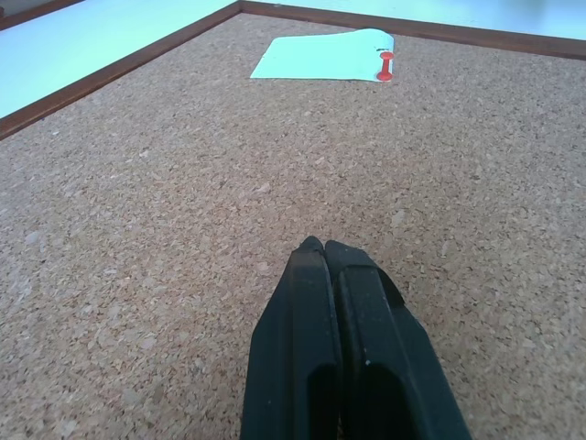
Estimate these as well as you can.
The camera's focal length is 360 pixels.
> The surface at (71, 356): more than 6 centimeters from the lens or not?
yes
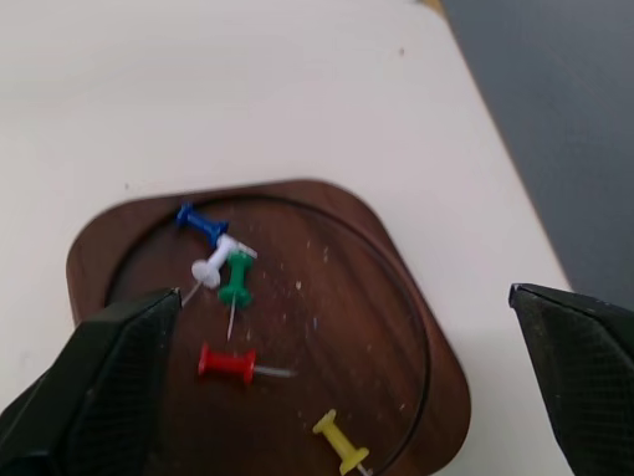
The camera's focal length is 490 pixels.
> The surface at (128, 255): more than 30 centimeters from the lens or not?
no
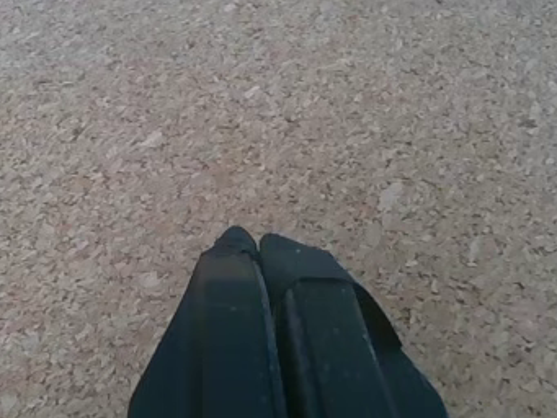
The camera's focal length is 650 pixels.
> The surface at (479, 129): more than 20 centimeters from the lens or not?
no
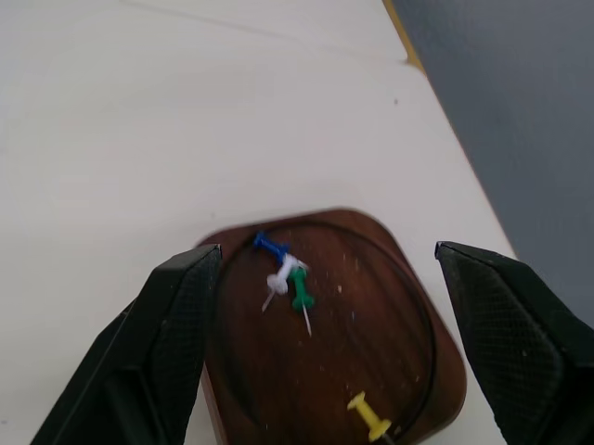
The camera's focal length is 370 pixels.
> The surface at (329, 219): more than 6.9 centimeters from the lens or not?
yes
